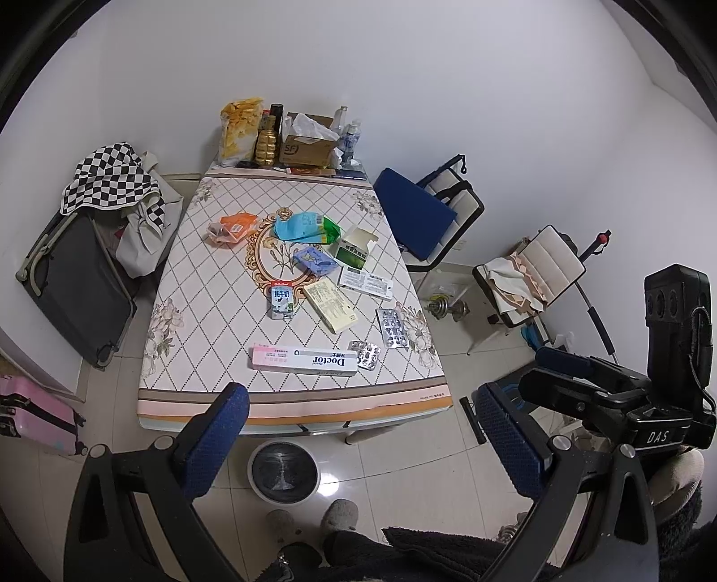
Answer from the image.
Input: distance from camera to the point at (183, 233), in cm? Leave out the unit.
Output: 64.3
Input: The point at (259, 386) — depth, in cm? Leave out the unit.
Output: 47.1
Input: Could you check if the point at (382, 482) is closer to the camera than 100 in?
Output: yep
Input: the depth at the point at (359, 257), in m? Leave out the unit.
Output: 0.774
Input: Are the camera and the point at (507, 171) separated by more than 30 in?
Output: yep
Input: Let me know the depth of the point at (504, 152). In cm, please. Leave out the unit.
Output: 126.0
